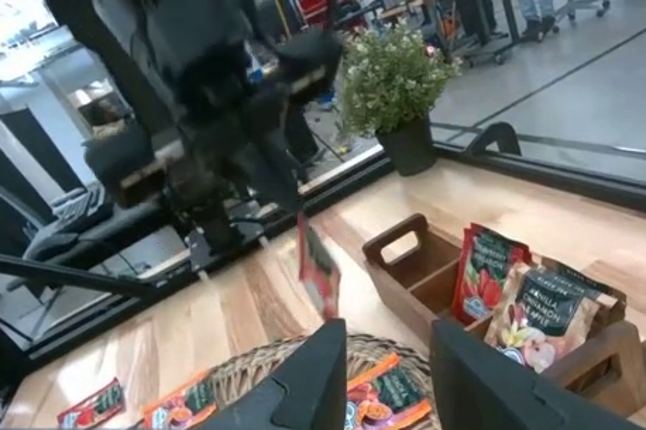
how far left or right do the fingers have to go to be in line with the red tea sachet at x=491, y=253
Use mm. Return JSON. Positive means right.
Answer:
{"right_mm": 99}
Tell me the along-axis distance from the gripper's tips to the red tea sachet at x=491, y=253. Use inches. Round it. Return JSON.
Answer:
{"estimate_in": 9}
